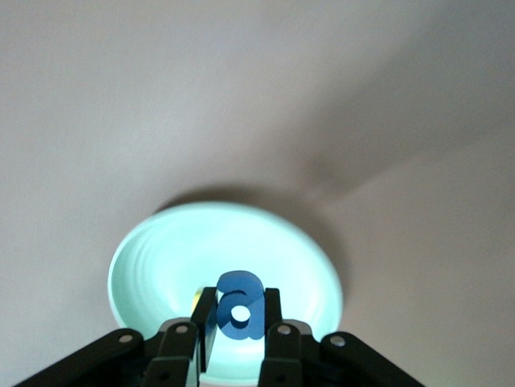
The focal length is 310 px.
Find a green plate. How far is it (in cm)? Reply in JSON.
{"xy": [154, 258], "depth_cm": 27.7}
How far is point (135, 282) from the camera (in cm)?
28.5
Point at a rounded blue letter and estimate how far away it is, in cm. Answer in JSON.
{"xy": [240, 305], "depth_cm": 14.9}
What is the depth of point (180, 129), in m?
0.232
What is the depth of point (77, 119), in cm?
23.4
